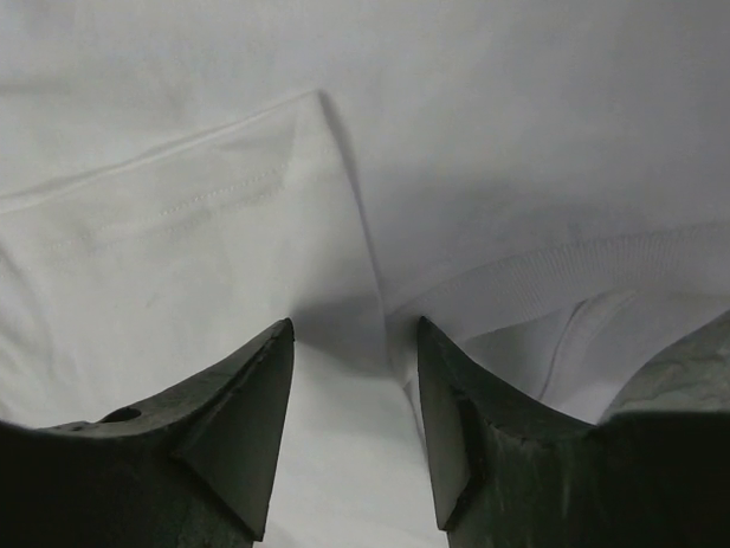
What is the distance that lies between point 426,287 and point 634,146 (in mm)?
67

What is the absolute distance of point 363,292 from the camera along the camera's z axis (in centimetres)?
14.7

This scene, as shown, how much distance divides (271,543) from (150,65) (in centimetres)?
20.0

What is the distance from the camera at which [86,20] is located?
0.12m

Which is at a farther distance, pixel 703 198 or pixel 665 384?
pixel 665 384

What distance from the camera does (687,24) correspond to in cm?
10.3

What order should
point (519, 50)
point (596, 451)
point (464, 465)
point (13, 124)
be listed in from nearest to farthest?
point (596, 451)
point (464, 465)
point (519, 50)
point (13, 124)

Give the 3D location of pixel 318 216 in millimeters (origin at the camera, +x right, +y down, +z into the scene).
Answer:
(-14, -17, 137)

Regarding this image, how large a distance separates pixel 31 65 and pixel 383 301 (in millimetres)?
122

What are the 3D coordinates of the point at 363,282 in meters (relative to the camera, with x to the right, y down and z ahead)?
(0.000, 0.003, 0.145)

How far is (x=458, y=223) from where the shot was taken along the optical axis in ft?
0.43

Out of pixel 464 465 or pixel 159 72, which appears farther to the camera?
pixel 159 72

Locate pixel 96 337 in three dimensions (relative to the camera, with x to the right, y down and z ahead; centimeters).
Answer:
(-10.0, 2.4, 17.3)

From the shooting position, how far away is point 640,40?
0.11m

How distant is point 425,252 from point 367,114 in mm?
42

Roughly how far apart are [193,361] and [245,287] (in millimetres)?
41

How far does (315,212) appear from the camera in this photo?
13.7cm

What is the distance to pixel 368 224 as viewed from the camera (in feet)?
0.45

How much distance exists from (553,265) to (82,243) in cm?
15.0

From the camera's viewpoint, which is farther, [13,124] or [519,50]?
[13,124]

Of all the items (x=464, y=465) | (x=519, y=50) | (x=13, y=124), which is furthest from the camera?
(x=13, y=124)

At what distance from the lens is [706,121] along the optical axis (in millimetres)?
110

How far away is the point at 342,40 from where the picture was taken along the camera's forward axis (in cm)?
11.6
